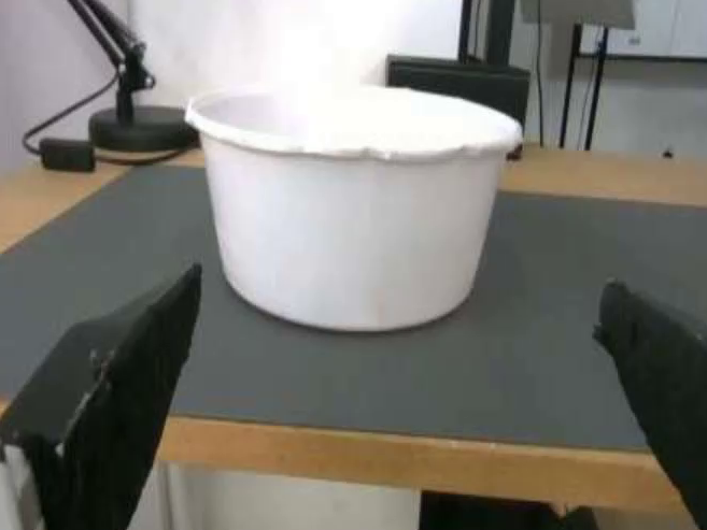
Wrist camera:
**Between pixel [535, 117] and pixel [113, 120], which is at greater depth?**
Farther: pixel [535, 117]

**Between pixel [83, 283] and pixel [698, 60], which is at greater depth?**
Farther: pixel [698, 60]

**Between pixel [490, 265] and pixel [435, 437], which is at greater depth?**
Farther: pixel [490, 265]

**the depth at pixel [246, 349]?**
It's roughly 319mm from the lens.

